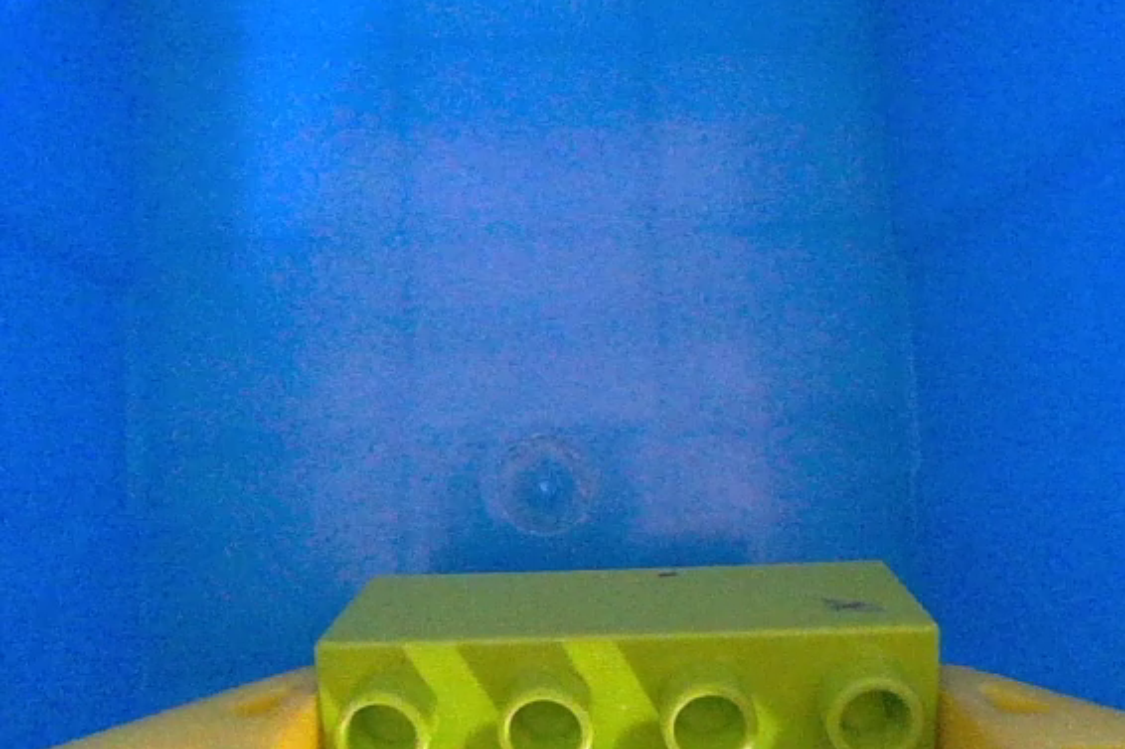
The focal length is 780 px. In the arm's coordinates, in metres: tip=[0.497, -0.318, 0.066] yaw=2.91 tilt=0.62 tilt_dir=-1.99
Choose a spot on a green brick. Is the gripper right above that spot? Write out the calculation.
Green brick: pixel (627, 720)
Spot straight below the gripper: (631, 709)
Offset right in the picture ≈ -0.001 m
Offset up in the picture ≈ 0.002 m
Picture right, in the arm's axes = (cos(yaw), sin(yaw)) = (cos(2.91), sin(2.91)) = (-0.973, 0.230)
Picture up, in the arm's axes = (-sin(yaw), cos(yaw)) = (-0.230, -0.973)
Move = offset right × picture right + offset up × picture up = -0.001 × (-0.973, 0.230) + 0.002 × (-0.230, -0.973) = (0.001, -0.002) m
New position = tip + move = (0.497, -0.318) + (0.001, -0.002) = (0.498, -0.320) m
Length of the move = √(0.001² + (-0.002)²) = 0.002 m
Lined up (within 0.02 m)? 0.002 < 0.02, so yes
